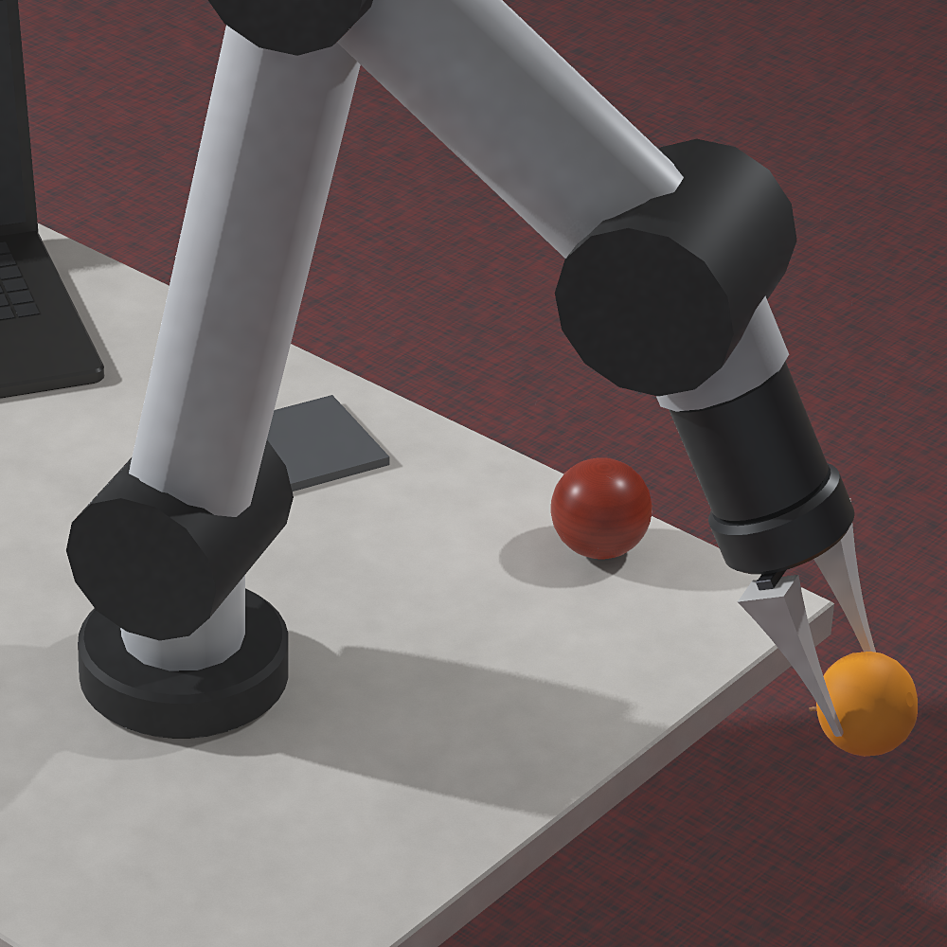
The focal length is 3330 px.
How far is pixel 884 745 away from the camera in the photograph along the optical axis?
1927mm

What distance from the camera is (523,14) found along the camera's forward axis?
190.51 inches

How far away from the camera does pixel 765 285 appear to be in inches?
71.90

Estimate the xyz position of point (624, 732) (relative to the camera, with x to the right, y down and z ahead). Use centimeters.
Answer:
(9.6, 16.5, 211.7)

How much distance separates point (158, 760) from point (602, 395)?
196.7 centimetres

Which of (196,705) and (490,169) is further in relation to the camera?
(196,705)

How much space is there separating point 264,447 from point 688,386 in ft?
1.08

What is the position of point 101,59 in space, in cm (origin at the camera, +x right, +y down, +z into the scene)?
(-52.2, -58.2, 467.8)

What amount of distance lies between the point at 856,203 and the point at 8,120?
80.60 inches

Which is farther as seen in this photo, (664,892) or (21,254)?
(664,892)

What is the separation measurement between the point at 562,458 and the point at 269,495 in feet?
5.95

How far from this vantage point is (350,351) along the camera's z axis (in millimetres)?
4057

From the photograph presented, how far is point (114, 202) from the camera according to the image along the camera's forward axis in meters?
4.34

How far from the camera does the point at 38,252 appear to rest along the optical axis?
2567 millimetres

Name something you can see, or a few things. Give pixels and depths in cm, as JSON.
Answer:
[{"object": "ball", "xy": [601, 508], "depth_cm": 222.9}]

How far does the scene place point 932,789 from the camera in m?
3.40

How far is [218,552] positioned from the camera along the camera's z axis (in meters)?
2.02

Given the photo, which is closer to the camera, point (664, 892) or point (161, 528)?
point (161, 528)
